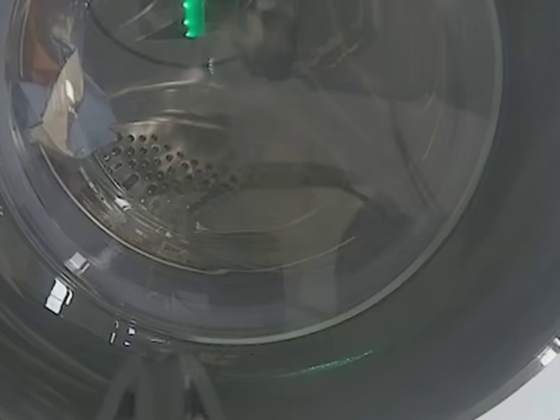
> Could you estimate how far the spot at (434, 119) is from the camera, in m?
0.424
> What's the z-distance of the spot at (247, 68) from the camera, in m?
0.428
> How far back from the lens is the spot at (532, 222), in m?
0.411
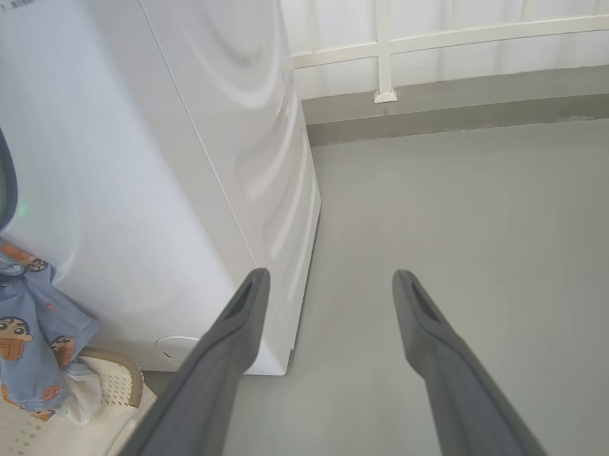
> Could you estimate how far the white railing at (386, 50) is from the camera, in m?
0.986
> What's the z-distance of the spot at (287, 151) from the camera, in m?
0.522
> How far back from the lens is the spot at (255, 147), in m?
0.388
